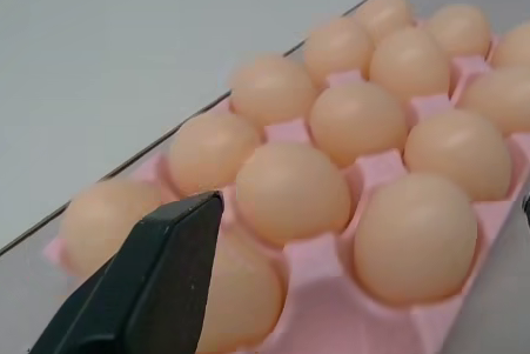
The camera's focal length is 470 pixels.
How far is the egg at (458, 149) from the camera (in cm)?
17.1
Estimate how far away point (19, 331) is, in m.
0.17
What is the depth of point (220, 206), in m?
0.10
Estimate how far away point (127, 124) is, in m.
0.27
